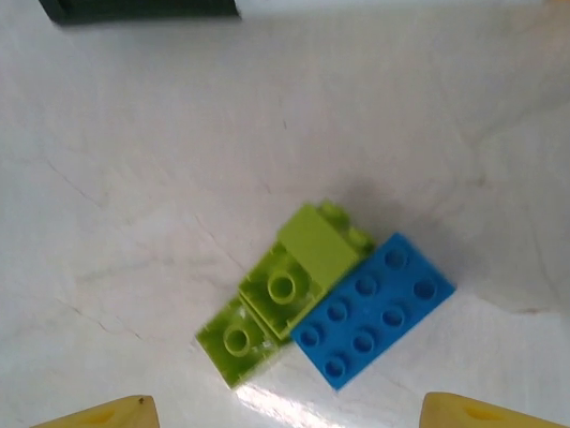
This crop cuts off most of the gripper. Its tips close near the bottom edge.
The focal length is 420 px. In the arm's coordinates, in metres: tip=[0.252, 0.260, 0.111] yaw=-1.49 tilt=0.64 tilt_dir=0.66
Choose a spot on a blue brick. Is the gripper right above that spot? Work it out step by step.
Blue brick: pixel (394, 289)
Going straight down, the gripper lands at: (364, 356)
Error right in the image ≈ 0.012 m
Error up in the image ≈ 0.026 m
Image right, in the arm's axes = (cos(yaw), sin(yaw)) = (cos(-1.49), sin(-1.49)) = (0.081, -0.997)
Image up, in the arm's axes = (-sin(yaw), cos(yaw)) = (0.997, 0.081)
Move = error right × image right + error up × image up = 0.012 × (0.081, -0.997) + 0.026 × (0.997, 0.081) = (0.027, -0.010) m
Target = tip + move = (0.252, 0.260) + (0.027, -0.010) = (0.279, 0.250) m
Length of the move = √(0.027² + (-0.010)²) = 0.029 m
Lined up (within 0.02 m)? 0.029 ≥ 0.02, so no
